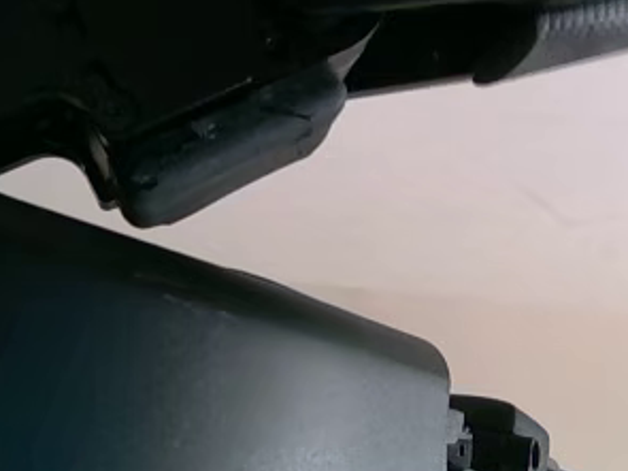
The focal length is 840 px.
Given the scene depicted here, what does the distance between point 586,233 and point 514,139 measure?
21.3cm

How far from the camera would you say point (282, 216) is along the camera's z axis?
2.079ft

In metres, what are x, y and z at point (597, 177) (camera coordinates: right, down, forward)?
(0.210, -0.042, 0.607)

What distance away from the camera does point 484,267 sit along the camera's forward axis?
2.551 ft

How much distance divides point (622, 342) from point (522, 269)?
0.698 ft

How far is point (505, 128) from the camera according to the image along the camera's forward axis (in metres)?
0.53

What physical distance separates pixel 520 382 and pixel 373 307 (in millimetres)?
178

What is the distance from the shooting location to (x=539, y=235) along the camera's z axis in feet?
2.32

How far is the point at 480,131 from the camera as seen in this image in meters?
0.53

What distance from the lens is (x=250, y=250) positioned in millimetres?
693

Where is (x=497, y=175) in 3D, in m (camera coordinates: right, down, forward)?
(0.131, -0.043, 0.592)

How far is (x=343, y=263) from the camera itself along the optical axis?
73.8cm

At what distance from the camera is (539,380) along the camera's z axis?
2.839 feet

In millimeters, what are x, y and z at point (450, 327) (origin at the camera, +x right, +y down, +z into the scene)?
(136, 90, 838)

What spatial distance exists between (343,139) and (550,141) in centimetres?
14.1

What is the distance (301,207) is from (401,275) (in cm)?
19.5

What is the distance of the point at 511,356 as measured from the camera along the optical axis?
0.86 meters
